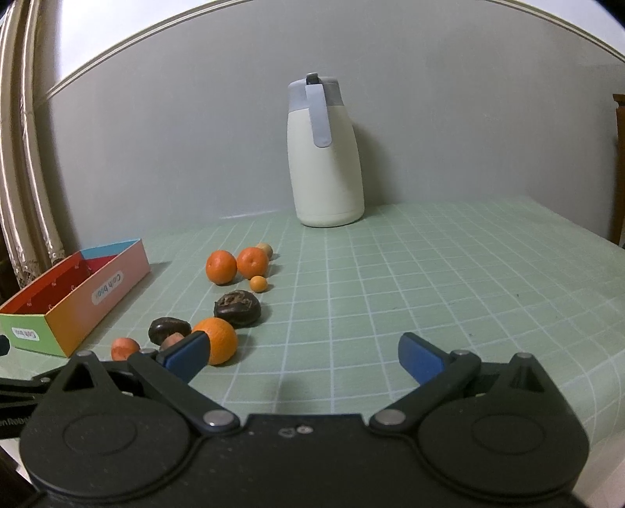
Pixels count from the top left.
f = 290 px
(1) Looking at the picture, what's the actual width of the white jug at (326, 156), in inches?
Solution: 4.9
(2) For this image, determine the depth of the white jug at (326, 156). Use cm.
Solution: 46.3
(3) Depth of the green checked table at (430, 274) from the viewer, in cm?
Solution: 31.6
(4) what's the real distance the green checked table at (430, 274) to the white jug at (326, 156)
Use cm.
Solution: 26.6
